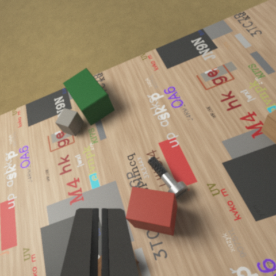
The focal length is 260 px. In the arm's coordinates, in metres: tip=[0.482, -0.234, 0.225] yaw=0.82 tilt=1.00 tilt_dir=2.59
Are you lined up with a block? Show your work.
Block: pixel (152, 210)
Going straight down, the gripper lands at: (159, 260)
Gap right in the picture ≈ 0.002 m
Gap up in the picture ≈ 0.040 m
Picture right, in the arm's axes = (cos(yaw), sin(yaw)) = (cos(0.82), sin(0.82)) = (0.682, 0.731)
Picture up, in the arm's axes = (-sin(yaw), cos(yaw)) = (-0.731, 0.682)
Move = gap right · picture right + gap up · picture up = 0.002 · (0.682, 0.731) + 0.040 · (-0.731, 0.682) = (-0.028, 0.029) m
Goal = tip + move = (0.482, -0.234) + (-0.028, 0.029) = (0.454, -0.205) m
Length of the move = √((-0.028)² + 0.029²) = 0.040 m
Lined up (within 0.02 m)? 0.040 ≥ 0.02, so no
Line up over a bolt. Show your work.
Bolt: pixel (168, 179)
Going straight down, the gripper lands at: (159, 260)
Gap right in the picture ≈ 0.020 m
Gap up in the picture ≈ 0.083 m
Picture right, in the arm's axes = (cos(yaw), sin(yaw)) = (cos(0.82), sin(0.82)) = (0.682, 0.731)
Picture up, in the arm's axes = (-sin(yaw), cos(yaw)) = (-0.731, 0.682)
Move = gap right · picture right + gap up · picture up = 0.020 · (0.682, 0.731) + 0.083 · (-0.731, 0.682) = (-0.047, 0.071) m
Goal = tip + move = (0.482, -0.234) + (-0.047, 0.071) = (0.435, -0.163) m
Length of the move = √((-0.047)² + 0.071²) = 0.085 m
Already lined up (within 0.02 m)? 0.085 ≥ 0.02, so no
